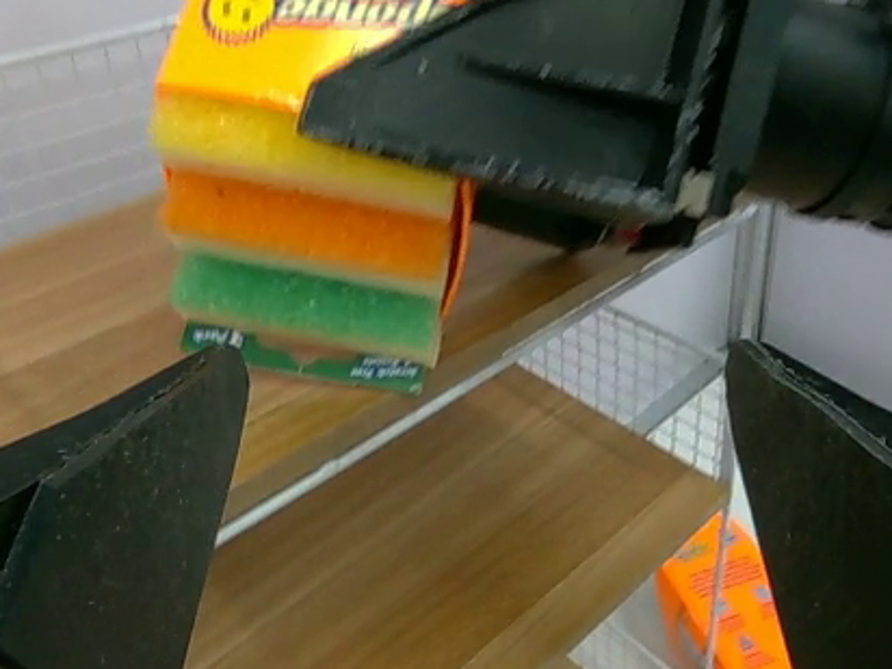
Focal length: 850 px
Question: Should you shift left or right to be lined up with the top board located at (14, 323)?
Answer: Should be left.

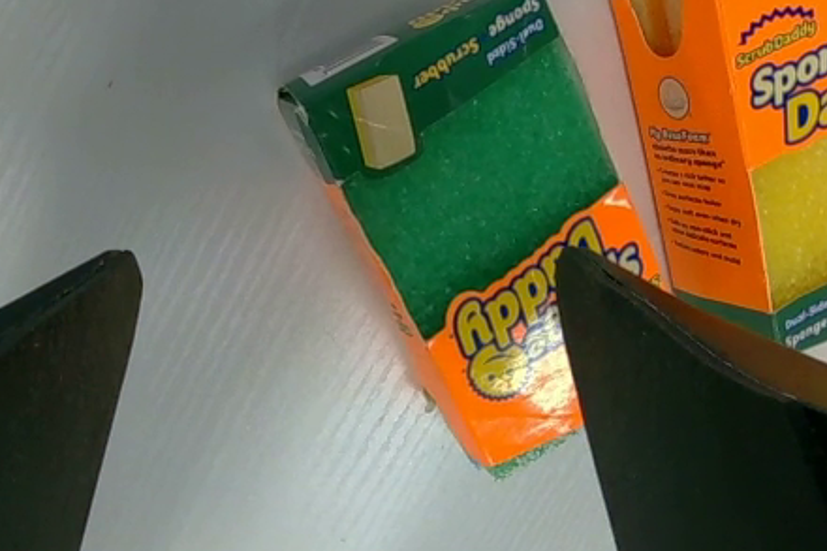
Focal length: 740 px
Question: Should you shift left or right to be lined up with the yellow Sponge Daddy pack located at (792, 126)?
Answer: Should be right.

